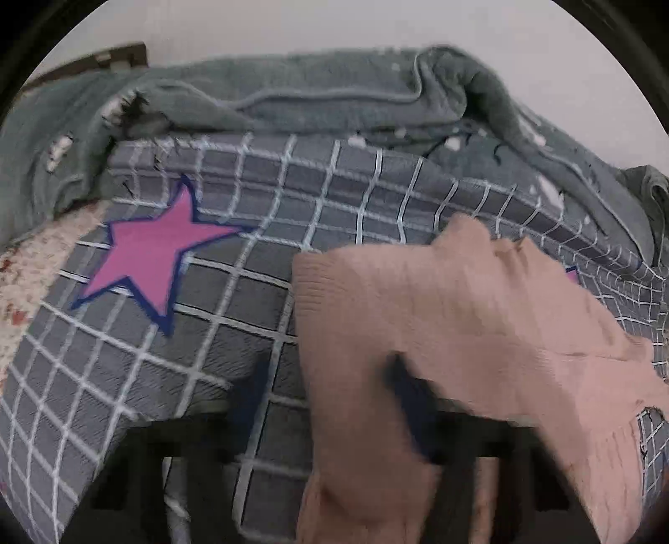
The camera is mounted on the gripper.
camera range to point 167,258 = 6.9 in.
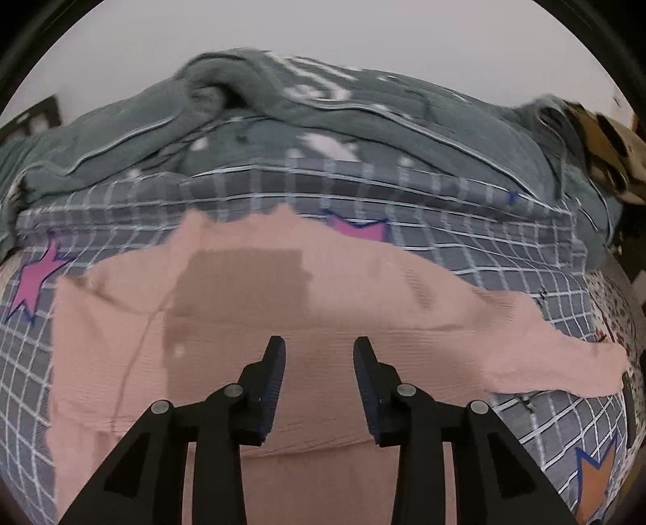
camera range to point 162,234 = 10.1 in.
